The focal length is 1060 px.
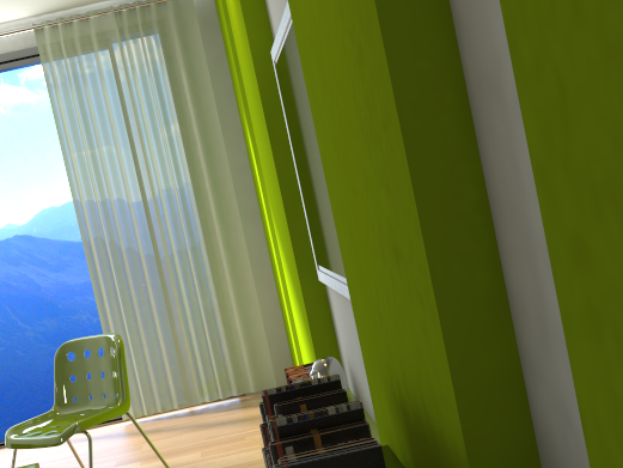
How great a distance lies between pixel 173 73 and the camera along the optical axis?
6705 millimetres

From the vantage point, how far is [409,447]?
6.94ft

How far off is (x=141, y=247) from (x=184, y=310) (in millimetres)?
492

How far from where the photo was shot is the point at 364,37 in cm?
165

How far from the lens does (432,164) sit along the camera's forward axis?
151 cm

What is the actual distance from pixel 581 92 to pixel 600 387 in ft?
0.81

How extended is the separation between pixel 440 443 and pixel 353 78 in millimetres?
631

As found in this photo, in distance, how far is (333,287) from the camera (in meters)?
3.77

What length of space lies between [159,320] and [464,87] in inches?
211

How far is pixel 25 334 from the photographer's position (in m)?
12.8

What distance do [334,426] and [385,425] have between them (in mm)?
650

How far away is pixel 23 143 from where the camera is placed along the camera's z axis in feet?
42.0

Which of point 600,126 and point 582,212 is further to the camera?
point 582,212

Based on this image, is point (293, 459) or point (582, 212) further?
point (293, 459)

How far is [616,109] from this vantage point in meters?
0.73

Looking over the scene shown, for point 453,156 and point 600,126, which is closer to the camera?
point 600,126

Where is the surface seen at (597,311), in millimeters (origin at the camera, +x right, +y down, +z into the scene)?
(225, 62, 854)

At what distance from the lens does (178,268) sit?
264 inches

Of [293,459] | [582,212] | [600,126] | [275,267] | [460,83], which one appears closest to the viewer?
[600,126]

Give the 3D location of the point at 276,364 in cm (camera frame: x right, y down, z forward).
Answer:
(-23, 85, 691)

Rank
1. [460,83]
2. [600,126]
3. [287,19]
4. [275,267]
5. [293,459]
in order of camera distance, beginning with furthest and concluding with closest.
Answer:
[275,267] > [287,19] > [293,459] > [460,83] > [600,126]

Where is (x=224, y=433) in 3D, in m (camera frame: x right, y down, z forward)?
(-0.48, 1.11, 5.80)

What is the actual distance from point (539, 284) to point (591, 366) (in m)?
0.47
